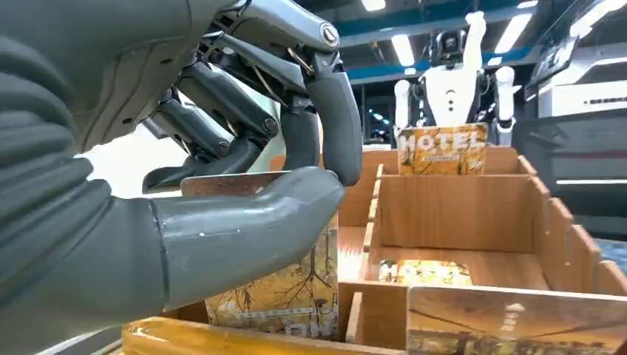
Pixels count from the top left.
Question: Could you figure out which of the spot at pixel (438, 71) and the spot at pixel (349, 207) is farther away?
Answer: My answer is the spot at pixel (438, 71).

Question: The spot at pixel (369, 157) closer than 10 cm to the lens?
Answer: no

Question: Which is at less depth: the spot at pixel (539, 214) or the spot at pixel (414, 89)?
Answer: The spot at pixel (539, 214), it seems.

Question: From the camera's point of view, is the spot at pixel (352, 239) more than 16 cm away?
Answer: yes

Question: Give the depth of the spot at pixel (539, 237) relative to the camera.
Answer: It's about 18 cm away.

